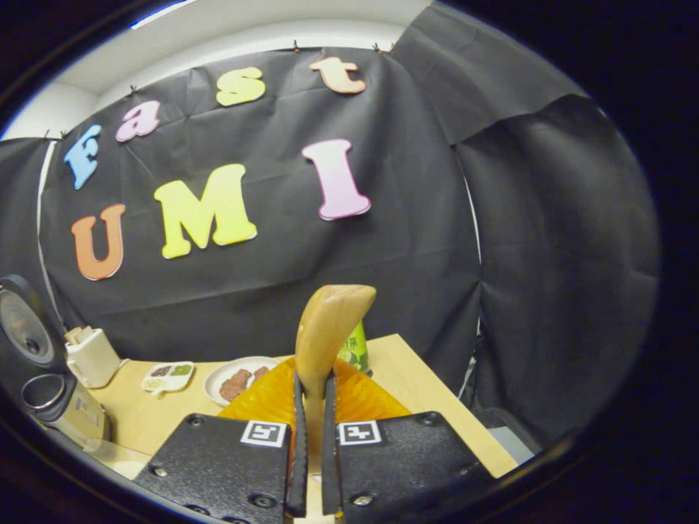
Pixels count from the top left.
which is deeper the spot at (405, 132) or the spot at (311, 400) The spot at (405, 132).
which is deeper the spot at (478, 355) or the spot at (311, 188) The spot at (478, 355).
How far does the camera sit from the spot at (337, 174) in cm? Roughly is fine. 71cm.
